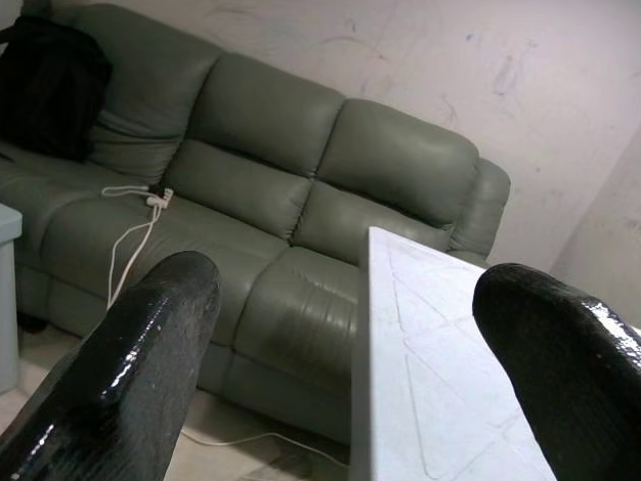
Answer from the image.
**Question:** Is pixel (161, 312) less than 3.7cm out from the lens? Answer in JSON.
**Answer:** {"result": false}

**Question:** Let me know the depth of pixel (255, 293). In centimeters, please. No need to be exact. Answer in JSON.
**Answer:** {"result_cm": 90}

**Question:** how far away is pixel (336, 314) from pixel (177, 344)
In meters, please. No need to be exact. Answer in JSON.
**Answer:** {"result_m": 0.86}

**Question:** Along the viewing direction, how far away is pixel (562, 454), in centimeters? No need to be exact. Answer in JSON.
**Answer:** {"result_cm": 7}

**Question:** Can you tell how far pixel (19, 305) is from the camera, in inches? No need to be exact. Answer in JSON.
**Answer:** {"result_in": 38}

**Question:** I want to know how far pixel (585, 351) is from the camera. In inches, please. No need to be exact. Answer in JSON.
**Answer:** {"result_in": 3}

